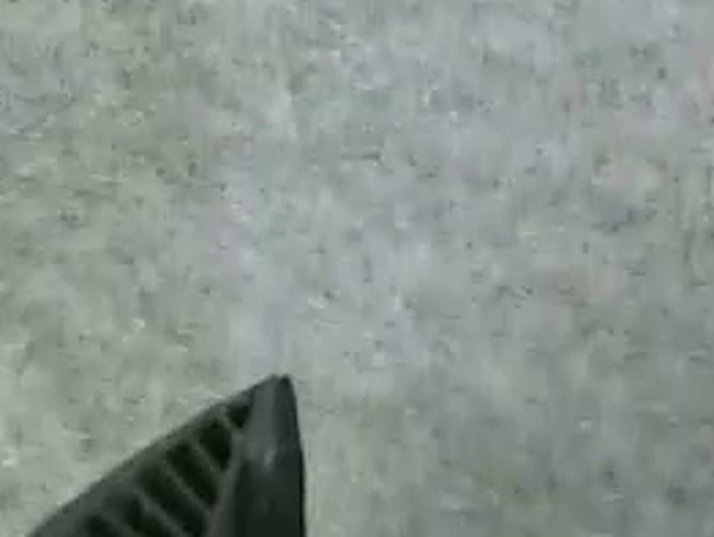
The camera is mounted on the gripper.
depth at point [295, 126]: 26.0 cm
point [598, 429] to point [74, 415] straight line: 9.9 cm
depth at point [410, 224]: 25.3 cm
